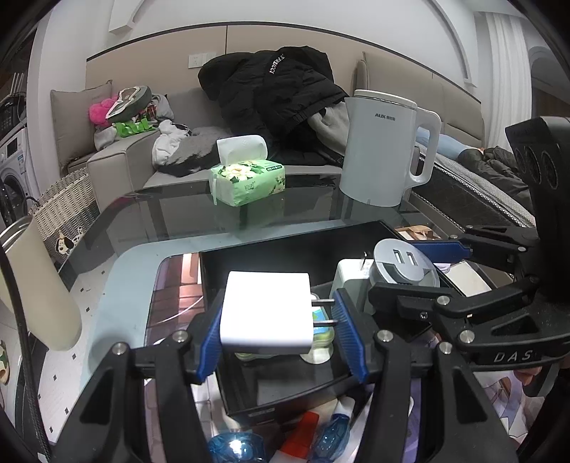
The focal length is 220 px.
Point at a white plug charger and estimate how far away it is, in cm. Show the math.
Pixel: (265, 312)
Opposite edges: (221, 312), (312, 314)
Span in pixels = sqrt((312 - 221)**2 + (314 - 312)**2) = 91 px
True span ~ 4.2 cm
Depth = focal length * true span / span in pixels = 220 * 4.2 / 91 = 10.2 cm
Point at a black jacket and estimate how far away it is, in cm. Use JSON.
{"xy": [278, 95], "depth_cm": 72.9}
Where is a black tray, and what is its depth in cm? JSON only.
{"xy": [285, 249], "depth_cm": 17.7}
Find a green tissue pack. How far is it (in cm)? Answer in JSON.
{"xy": [247, 181], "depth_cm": 34.9}
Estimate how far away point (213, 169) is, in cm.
36.4
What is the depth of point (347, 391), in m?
0.124
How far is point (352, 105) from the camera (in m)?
0.359
